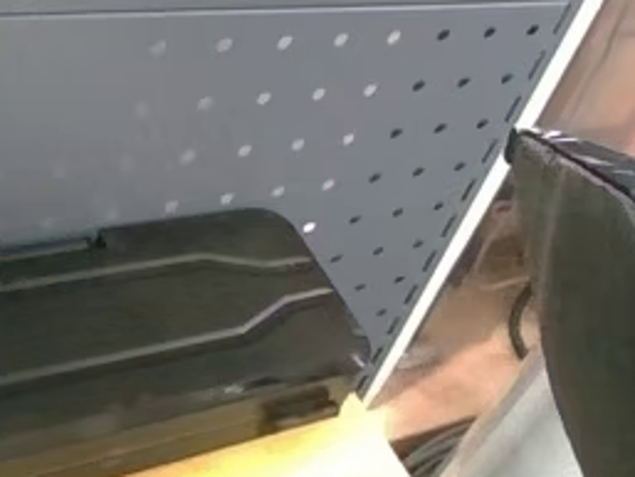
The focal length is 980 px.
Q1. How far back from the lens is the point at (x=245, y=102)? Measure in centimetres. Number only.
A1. 35

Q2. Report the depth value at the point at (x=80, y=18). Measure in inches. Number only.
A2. 11

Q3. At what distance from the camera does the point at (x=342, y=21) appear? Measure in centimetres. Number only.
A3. 35

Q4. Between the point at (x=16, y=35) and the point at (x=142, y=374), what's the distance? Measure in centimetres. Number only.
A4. 11

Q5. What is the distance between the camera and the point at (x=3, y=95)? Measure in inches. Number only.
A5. 11

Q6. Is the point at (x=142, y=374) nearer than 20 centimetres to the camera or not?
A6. no

